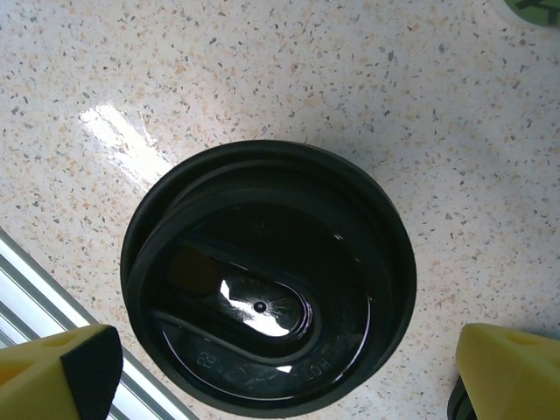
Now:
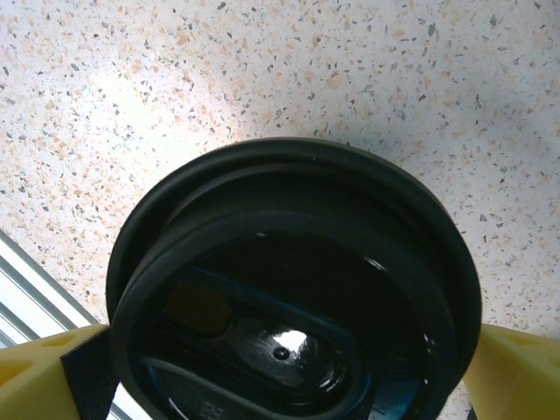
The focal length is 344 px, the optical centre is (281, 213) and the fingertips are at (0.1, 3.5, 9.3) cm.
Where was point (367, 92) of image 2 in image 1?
[340, 109]
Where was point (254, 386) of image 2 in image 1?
[239, 334]
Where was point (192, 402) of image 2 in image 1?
[191, 352]
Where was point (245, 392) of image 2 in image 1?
[232, 339]
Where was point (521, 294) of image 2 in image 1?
[488, 285]
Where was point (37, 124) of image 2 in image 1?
[51, 145]
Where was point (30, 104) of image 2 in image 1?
[45, 128]
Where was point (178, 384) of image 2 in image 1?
[179, 336]
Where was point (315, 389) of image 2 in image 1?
[288, 336]
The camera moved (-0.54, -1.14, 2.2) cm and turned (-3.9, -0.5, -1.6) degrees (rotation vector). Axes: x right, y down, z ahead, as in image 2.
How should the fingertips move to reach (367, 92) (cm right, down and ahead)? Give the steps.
Same point in image 1: (340, 109)
Lens distortion: small
Corrected for the turn = (340, 109) rotated by (3.9, 0.5, 1.6) degrees = (348, 84)
Shift in x = 348 - 367 = -19 px
Pixels from centre = 348 - 281 = 67 px
Depth = (focal length * move right - pixels from centre * move ahead) / shift = (344 * (-0.54) - 67 * 2.2) / (-19) = (-185.76 - 147.4) / (-19) = -333.16 / (-19) = 17.5 cm
Right of the camera = (x - centre x) * depth / focal length = (367 - 281) * 17.5 / 344 = 4.4 cm
Down from the camera = (y - centre y) * depth / focal length = (92 - 213) * 17.5 / 344 = -6.2 cm
Offset = (right, down, depth) - fingertips = (4.4, -6.2, 17.5) - (0.1, 3.5, 9.3) = (4.3, -9.7, 8.2) cm
Would closing now pinch that exact spot? no
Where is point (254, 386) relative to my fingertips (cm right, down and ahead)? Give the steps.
Same point in image 1: (239, 334)
Lens distortion: small
Corrected for the turn = (239, 334) rotated by (3.9, 0.5, 1.6) degrees = (240, 307)
Shift in y = 307 - 386 = -79 px
Pixels from centre = 307 - 213 = 94 px
Depth = (focal length * move down - pixels from centre * move ahead) / shift = (344 * (-1.14) - 94 * 2.2) / (-79) = (-392.16 - 206.8) / (-79) = -598.96 / (-79) = 7.6 cm
Right of the camera = (x - centre x) * depth / focal length = (254 - 281) * 7.6 / 344 = -0.6 cm
Down from the camera = (y - centre y) * depth / focal length = (386 - 213) * 7.6 / 344 = 3.8 cm
Offset = (right, down, depth) - fingertips = (-0.6, 3.8, 7.6) - (0.1, 3.5, 9.3) = (-0.7, 0.3, -1.7) cm
Would closing now pinch that exact spot? yes
